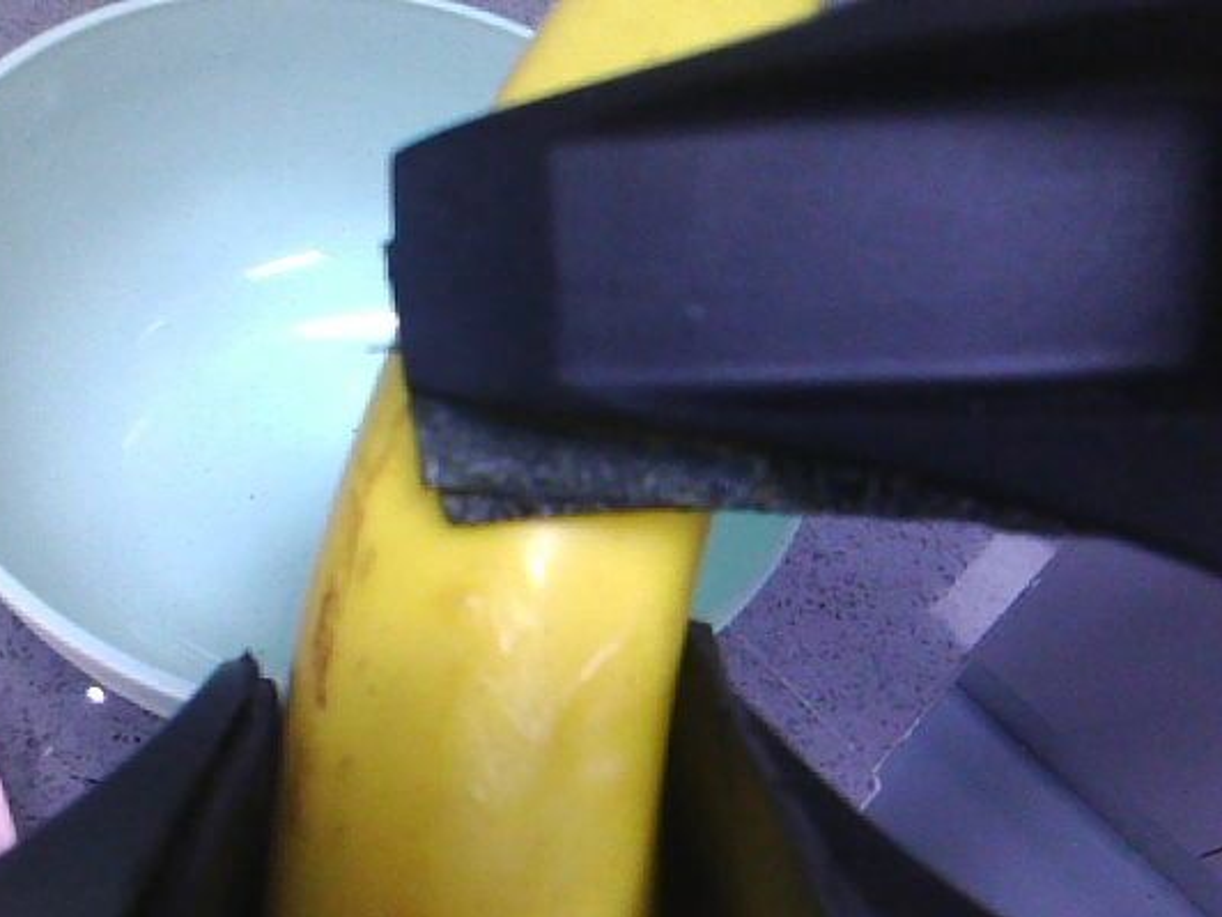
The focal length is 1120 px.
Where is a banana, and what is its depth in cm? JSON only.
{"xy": [460, 895], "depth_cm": 9.9}
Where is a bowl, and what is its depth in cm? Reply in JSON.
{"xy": [129, 322], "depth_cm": 29.6}
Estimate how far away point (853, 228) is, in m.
0.079
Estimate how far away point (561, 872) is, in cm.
10.0
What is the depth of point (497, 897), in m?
0.099
